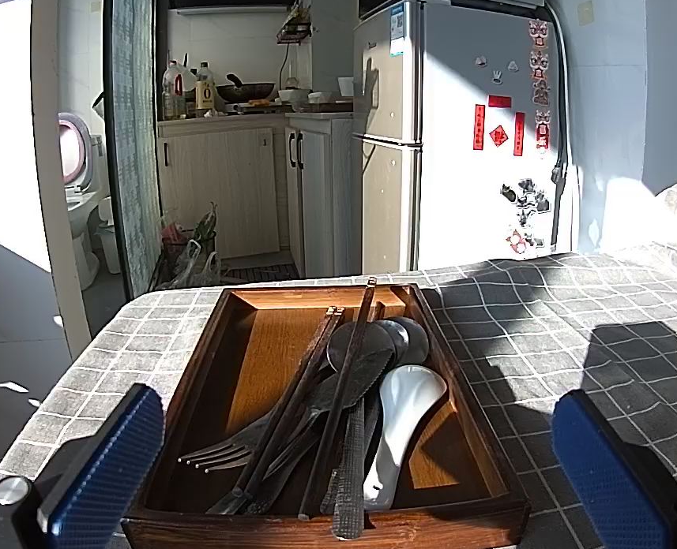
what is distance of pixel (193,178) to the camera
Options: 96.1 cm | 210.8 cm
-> 210.8 cm
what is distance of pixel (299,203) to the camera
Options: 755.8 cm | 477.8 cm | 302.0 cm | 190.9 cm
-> 190.9 cm
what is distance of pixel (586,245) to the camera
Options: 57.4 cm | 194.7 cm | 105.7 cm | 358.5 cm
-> 105.7 cm
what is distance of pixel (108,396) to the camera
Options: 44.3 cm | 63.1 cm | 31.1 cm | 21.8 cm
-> 31.1 cm
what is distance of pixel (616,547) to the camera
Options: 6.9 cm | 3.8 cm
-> 6.9 cm
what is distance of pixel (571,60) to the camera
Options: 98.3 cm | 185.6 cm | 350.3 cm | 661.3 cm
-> 98.3 cm
